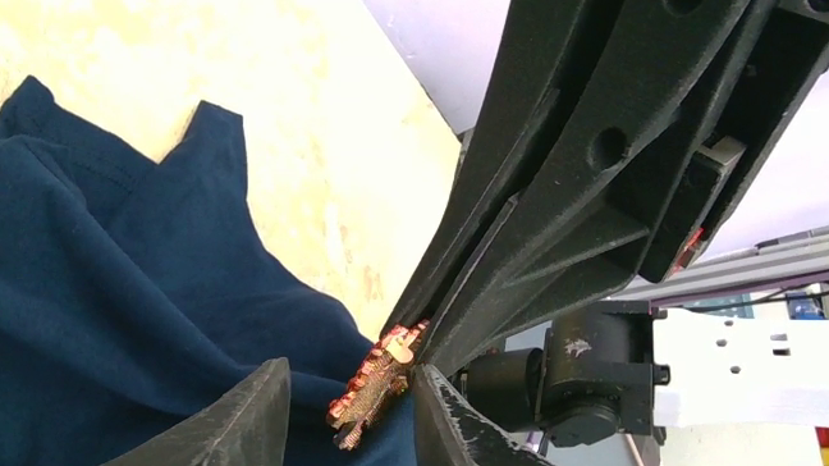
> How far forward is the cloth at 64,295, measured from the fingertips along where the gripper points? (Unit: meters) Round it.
Something like 0.04 meters.
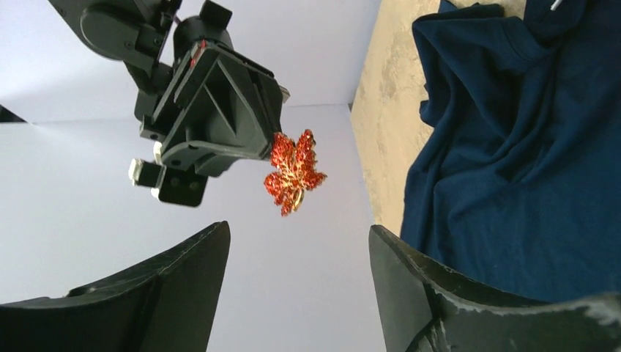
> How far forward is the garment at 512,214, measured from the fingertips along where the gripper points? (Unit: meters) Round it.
Something like 0.11 meters.
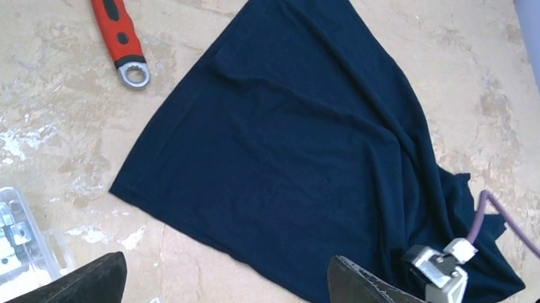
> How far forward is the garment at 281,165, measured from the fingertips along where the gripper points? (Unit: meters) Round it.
Something like 0.25 meters.
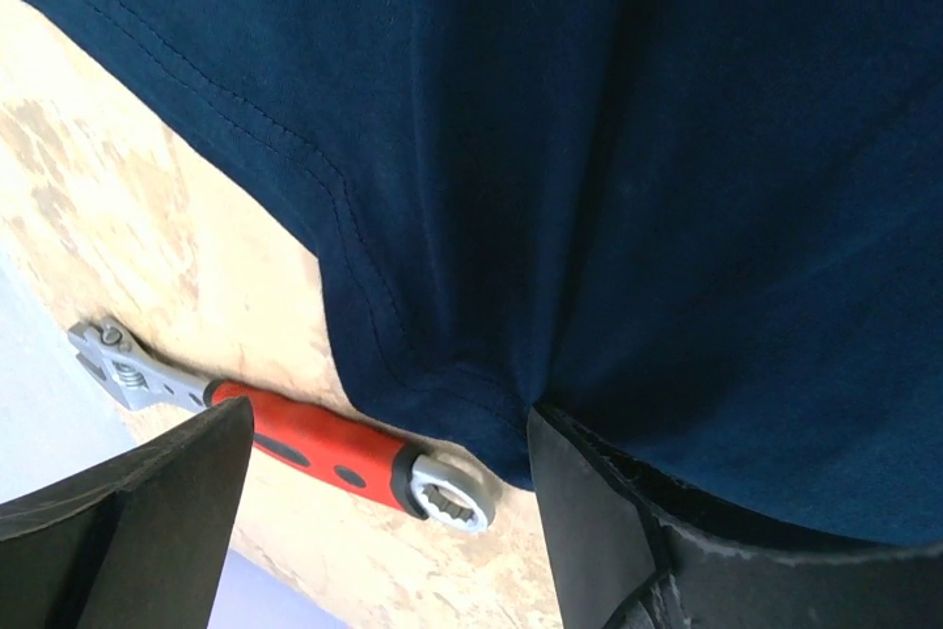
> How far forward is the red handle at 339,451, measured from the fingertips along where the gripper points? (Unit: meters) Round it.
Something like 0.02 meters.
